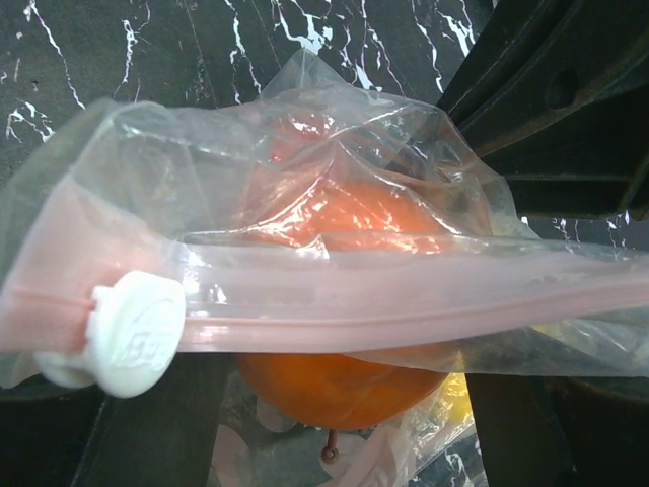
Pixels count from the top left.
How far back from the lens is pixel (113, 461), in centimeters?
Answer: Along the camera's viewing axis, pixel (113, 461) is 7.3 cm out.
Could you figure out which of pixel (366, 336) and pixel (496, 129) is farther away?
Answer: Comparing pixel (366, 336) with pixel (496, 129), the object at greater depth is pixel (496, 129).
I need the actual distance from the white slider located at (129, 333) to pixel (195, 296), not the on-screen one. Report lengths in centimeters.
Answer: distance from the white slider located at (129, 333) to pixel (195, 296) is roughly 1.6 cm
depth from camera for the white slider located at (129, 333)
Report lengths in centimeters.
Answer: The distance between the lens and the white slider located at (129, 333) is 7.4 cm.
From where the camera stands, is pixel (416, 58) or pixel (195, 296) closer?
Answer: Of pixel (195, 296) and pixel (416, 58), the one nearer the lens is pixel (195, 296).
